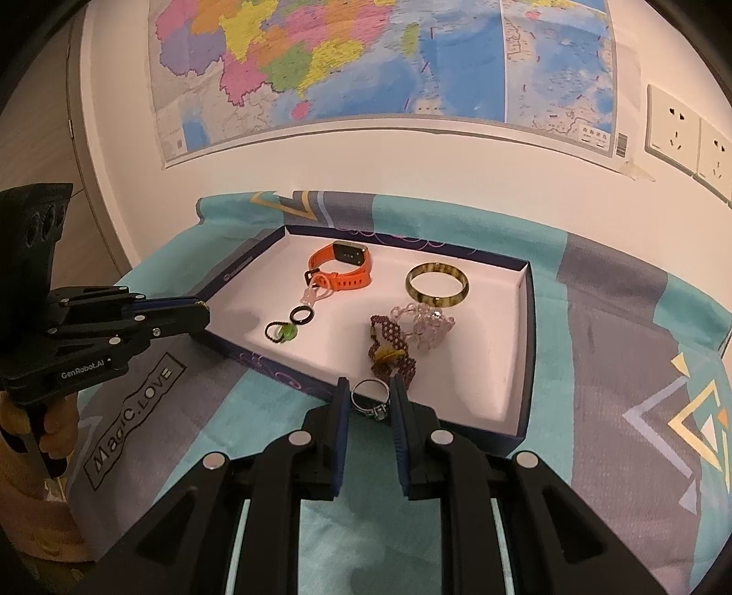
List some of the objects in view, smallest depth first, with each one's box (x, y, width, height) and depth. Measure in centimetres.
white shallow box: [196, 226, 339, 228]; 18.7 cm
brown beaded bracelet: [368, 315, 48, 73]; 19.1 cm
green bangle bracelet: [405, 262, 64, 46]; 24.2 cm
pink hair tie: [301, 273, 33, 35]; 26.6 cm
orange smartwatch: [305, 241, 67, 50]; 29.3 cm

